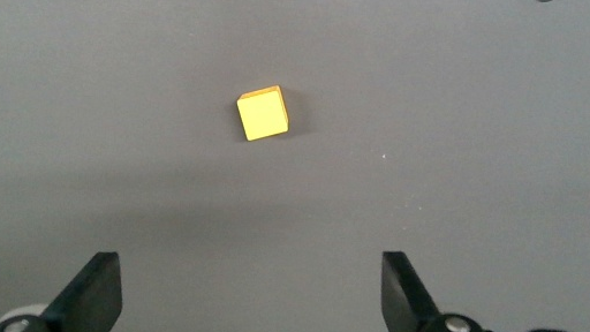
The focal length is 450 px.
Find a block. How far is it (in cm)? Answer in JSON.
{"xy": [262, 108], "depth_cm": 52.1}
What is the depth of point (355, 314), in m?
0.619
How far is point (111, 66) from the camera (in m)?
0.572
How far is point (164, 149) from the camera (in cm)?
58.8
